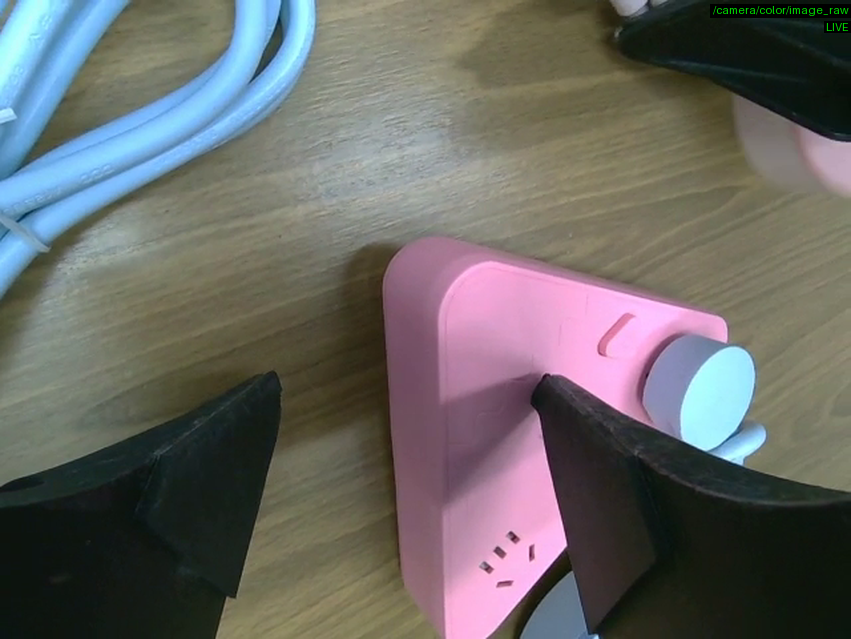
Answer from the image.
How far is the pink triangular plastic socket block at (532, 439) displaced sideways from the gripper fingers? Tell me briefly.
From here, 3.6 centimetres right.
